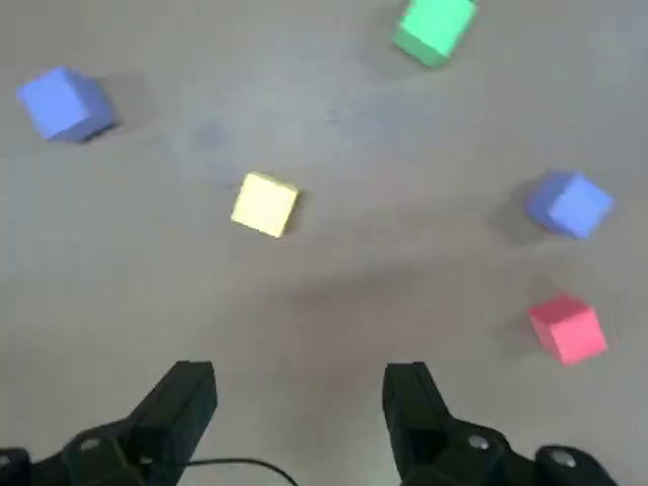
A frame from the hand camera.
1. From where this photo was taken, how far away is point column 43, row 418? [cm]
Depth: 58.8 centimeters.
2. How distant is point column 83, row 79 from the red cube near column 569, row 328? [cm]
Close to 68.3 centimeters.
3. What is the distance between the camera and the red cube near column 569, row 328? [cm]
It's 50.6 centimeters away.
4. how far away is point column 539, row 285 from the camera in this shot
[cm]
About 55.3 centimeters.
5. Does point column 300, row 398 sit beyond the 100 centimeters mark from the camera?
no
